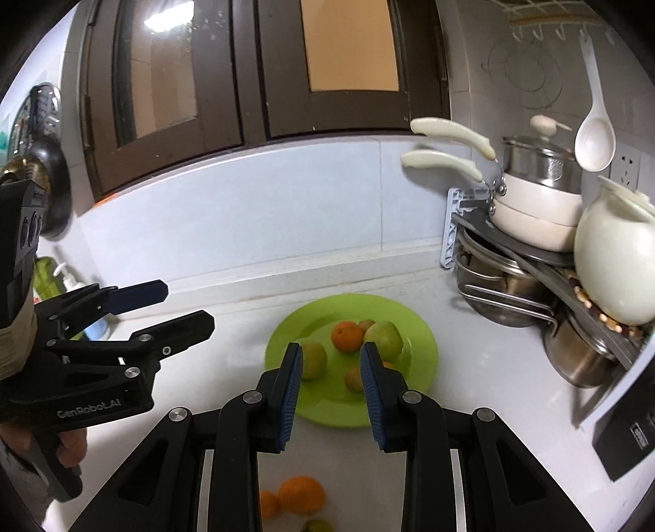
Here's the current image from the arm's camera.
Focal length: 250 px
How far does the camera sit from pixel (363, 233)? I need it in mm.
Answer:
429 mm, roughly.
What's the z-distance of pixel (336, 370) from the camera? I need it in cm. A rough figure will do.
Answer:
Looks like 30 cm.
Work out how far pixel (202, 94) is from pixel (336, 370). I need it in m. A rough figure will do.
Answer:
They're about 0.49 m apart.
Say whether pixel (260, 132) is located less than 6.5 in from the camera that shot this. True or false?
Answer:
False
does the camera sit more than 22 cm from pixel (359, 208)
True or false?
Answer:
True
